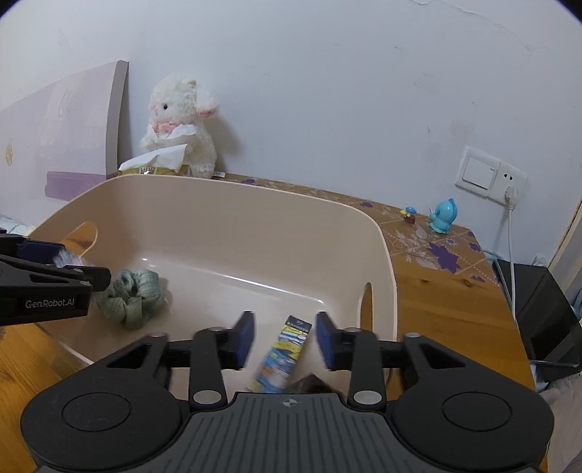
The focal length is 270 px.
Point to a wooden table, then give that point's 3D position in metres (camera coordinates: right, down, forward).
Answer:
(454,302), at (0.235, 0.065, 0.328)

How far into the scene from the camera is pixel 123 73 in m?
0.468

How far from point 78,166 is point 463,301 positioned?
0.909 m

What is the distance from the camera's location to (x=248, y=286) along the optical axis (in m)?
0.307

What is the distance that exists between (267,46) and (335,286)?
462mm

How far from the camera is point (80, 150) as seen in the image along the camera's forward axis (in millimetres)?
535

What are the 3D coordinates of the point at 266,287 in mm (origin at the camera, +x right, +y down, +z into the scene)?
(-24, 36, 308)

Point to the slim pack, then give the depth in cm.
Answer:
(282,358), 21.7 cm

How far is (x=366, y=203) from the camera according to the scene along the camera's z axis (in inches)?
21.06

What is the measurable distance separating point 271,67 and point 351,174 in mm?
272

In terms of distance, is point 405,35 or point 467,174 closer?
point 405,35

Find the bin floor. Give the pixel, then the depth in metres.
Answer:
(233,298), 0.294 metres

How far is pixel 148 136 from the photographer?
44.7cm

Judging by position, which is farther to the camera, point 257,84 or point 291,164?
point 291,164

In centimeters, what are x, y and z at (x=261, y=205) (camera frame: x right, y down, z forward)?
(-2.5, -4.9, 26.4)

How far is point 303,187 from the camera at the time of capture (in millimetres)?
563

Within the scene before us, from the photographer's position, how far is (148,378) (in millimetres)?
60

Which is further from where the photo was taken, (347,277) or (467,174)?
(467,174)

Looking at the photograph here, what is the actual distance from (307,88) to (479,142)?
0.360 metres

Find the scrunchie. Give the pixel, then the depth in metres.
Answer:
(131, 297), 0.256 metres

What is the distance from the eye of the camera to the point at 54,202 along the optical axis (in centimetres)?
63.8
